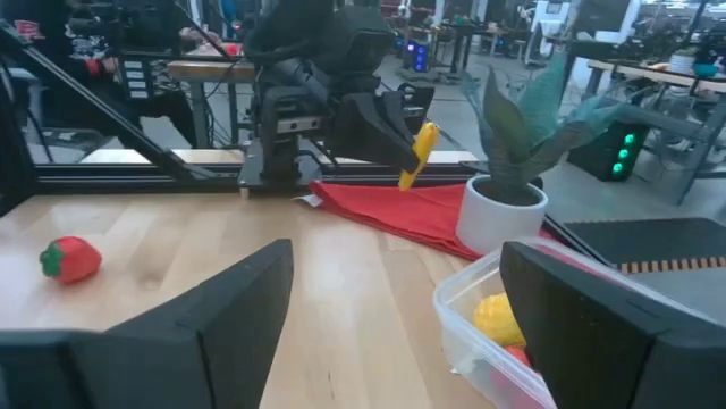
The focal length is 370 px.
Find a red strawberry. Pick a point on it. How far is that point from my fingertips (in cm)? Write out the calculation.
Where the fingertips would meet: at (397, 263), depth: about 10.9 cm
Red strawberry: at (69, 257), depth: about 35.4 cm
Ahead = object depth - fingertip depth = 35.4 - 10.9 = 24.5 cm
Right of the fingertips: about -29.5 cm
Down from the fingertips: about 3.7 cm
Straight-line distance = sqrt(ahead^2 + right^2 + down^2) = sqrt(24.5^2 + (-29.5)^2 + 3.7^2) = 38.5 cm
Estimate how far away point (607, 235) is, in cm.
212.3
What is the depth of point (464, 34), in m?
4.820
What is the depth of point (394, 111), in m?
0.326
